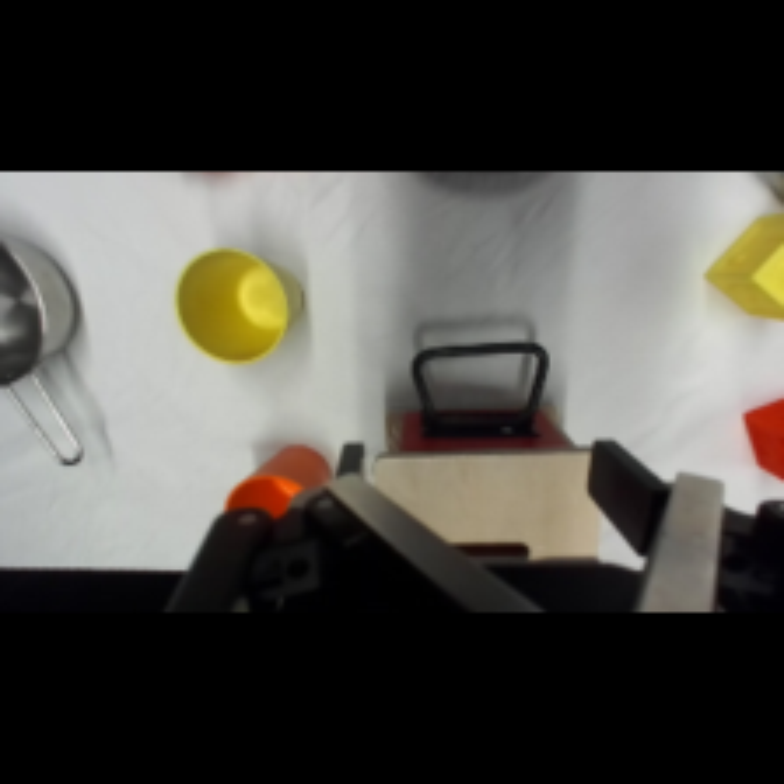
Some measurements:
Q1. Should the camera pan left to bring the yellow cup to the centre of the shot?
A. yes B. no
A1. A. yes

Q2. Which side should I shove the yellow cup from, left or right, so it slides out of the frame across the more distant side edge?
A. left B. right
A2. A. left

